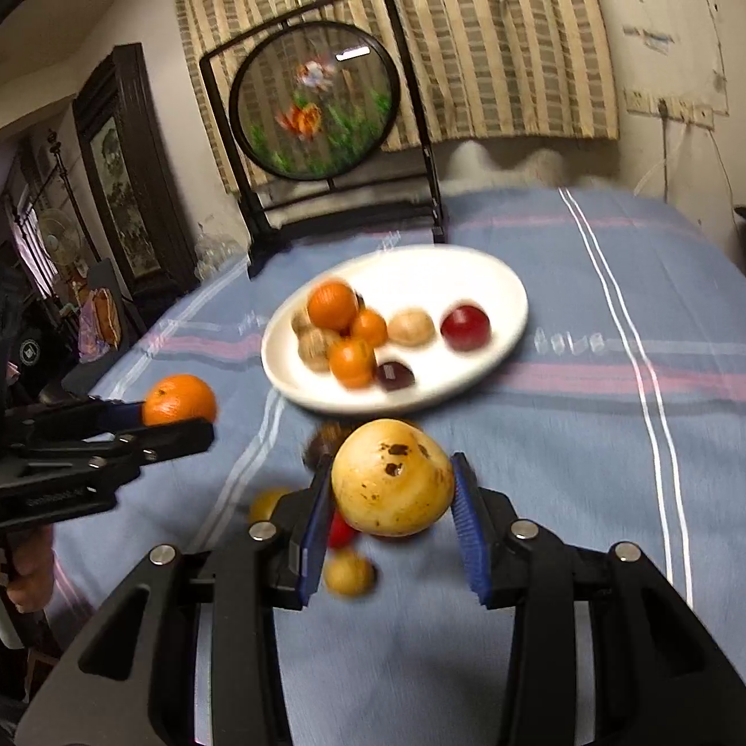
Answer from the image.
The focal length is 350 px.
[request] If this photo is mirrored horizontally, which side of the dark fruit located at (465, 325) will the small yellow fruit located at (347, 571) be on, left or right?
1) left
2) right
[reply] 2
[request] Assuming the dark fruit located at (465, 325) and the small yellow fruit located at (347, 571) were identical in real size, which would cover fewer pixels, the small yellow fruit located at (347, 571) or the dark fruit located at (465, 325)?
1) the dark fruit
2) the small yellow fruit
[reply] 1
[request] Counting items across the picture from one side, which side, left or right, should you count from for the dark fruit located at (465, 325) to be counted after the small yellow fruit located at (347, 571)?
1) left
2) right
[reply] 1
